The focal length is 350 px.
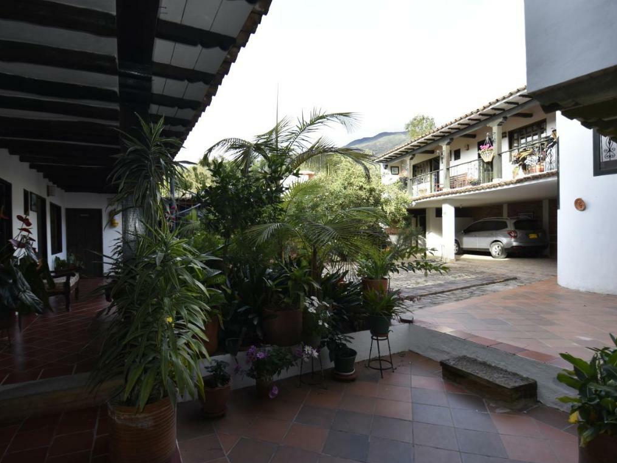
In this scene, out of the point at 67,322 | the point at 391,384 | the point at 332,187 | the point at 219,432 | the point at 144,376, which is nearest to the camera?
the point at 144,376

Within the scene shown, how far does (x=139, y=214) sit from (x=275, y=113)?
2.14m

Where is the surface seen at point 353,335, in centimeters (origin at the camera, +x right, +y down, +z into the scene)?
(47, 113, 380)

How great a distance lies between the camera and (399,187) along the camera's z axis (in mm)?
14697

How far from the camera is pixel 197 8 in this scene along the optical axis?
210 cm

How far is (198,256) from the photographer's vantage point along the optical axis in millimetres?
2351

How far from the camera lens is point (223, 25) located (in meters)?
2.27

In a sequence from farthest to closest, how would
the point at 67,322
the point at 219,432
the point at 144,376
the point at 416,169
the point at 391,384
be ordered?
1. the point at 416,169
2. the point at 67,322
3. the point at 391,384
4. the point at 219,432
5. the point at 144,376

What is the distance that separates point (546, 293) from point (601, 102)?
387 centimetres

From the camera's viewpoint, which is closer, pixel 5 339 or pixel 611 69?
pixel 611 69

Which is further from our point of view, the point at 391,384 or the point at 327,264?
the point at 327,264

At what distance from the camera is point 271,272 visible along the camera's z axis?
3808 mm

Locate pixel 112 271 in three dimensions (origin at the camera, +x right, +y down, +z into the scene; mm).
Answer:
(-1377, 279, 2324)

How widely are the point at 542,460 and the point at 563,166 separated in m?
6.13

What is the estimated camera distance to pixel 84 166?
205 inches

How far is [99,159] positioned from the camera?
4.76 meters

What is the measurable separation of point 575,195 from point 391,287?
11.7 ft

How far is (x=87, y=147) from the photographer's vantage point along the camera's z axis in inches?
166

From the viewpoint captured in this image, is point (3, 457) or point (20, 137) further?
point (20, 137)

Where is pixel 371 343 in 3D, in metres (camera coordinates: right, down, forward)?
(0.65, 1.19, 3.76)

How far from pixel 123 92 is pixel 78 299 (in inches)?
178

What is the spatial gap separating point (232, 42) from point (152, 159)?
1.03 meters

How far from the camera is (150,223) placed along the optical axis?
2.40 meters
